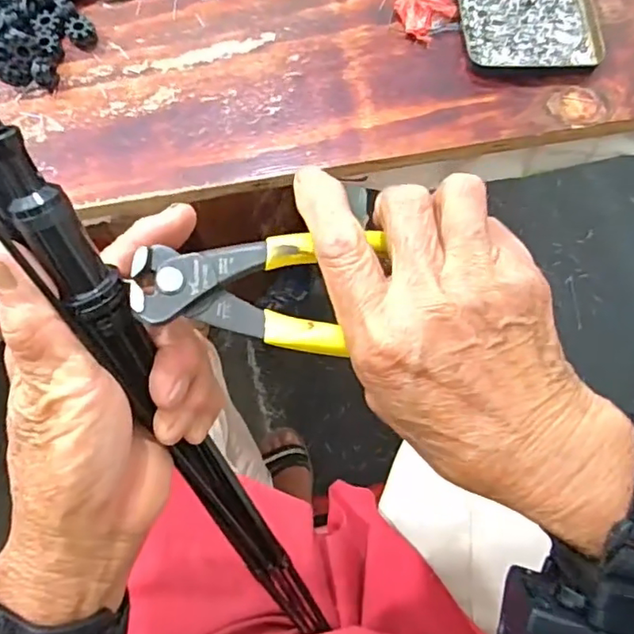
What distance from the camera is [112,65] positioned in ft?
1.316

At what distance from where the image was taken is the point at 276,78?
395 millimetres

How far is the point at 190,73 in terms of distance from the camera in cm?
39.9

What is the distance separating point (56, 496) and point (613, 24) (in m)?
0.459

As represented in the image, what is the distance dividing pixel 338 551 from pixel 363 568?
0.034m

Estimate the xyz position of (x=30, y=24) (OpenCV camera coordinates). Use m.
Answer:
(-0.198, -0.203, 0.400)

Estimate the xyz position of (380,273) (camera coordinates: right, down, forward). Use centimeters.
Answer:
(2.4, -1.7, 21.9)

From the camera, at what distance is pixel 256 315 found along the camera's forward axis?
232 millimetres

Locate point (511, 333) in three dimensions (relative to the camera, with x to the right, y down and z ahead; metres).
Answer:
(0.072, 0.006, 0.212)

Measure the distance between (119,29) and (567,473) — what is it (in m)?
0.405

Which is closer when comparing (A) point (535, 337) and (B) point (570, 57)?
(A) point (535, 337)

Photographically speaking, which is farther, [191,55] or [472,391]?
[191,55]

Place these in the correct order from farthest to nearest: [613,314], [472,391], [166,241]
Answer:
[613,314] → [166,241] → [472,391]

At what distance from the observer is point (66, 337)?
208mm

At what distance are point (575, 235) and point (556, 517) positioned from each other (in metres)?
1.048

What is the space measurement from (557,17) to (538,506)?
356mm

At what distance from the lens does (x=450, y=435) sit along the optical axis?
0.697ft

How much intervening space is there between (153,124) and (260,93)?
75mm

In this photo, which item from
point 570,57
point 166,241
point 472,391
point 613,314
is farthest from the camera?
point 613,314

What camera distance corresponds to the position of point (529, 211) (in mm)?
1209

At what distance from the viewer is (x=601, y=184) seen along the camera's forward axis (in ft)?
3.661

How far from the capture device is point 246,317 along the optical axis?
23.0cm
